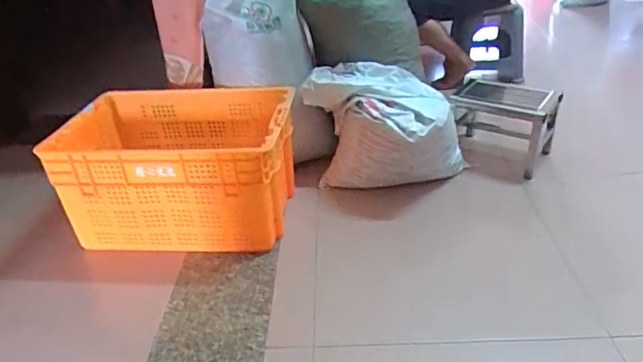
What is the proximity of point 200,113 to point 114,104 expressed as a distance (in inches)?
10.53

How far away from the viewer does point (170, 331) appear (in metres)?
1.107

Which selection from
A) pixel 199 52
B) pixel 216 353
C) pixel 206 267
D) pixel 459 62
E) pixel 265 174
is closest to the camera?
pixel 216 353

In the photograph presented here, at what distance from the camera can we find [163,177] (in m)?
1.217

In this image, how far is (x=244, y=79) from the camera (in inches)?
61.47

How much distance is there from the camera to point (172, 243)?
1.338 m

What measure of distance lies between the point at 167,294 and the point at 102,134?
1.747 feet

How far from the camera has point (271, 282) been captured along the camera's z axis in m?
1.232

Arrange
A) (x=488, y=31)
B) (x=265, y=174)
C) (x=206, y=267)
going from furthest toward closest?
(x=488, y=31) → (x=206, y=267) → (x=265, y=174)

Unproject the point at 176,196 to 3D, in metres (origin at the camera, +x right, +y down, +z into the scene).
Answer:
(-0.357, 0.038, 1.246)

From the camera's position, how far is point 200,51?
4.889 feet

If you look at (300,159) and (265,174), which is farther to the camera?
(300,159)

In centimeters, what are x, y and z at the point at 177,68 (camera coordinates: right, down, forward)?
(-45.2, -35.3, 158.4)

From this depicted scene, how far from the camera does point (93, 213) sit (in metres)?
1.295

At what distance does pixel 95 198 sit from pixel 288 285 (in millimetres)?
895

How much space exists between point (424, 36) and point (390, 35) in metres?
0.705

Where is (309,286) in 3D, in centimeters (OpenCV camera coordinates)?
(-4.6, 40.8, 195.4)

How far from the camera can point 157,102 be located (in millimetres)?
1512

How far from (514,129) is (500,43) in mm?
1102

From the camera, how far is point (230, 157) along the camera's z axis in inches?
44.97

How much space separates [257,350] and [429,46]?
5.696 ft

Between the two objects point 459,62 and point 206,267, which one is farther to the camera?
point 459,62

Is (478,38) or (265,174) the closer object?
(265,174)
